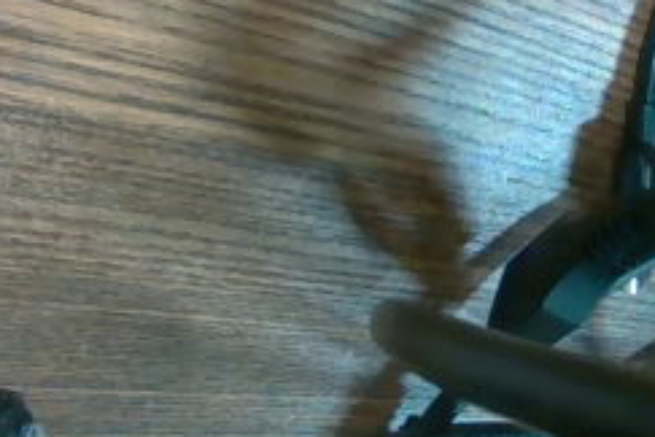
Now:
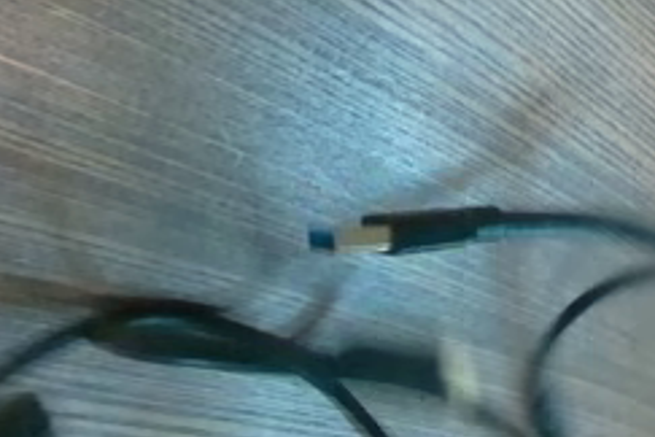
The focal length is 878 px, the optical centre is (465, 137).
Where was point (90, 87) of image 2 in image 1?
out of view
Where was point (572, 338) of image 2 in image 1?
out of view
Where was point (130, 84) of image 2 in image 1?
out of view
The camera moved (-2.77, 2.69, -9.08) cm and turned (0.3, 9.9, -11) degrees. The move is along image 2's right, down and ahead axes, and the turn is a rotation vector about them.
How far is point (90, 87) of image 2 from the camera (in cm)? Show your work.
In image 1: out of view, so can't triangulate
Depth by eye ≈ 19.7 cm
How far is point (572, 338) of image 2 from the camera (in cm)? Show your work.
In image 1: out of view, so can't triangulate
Depth by eye ≈ 35.2 cm
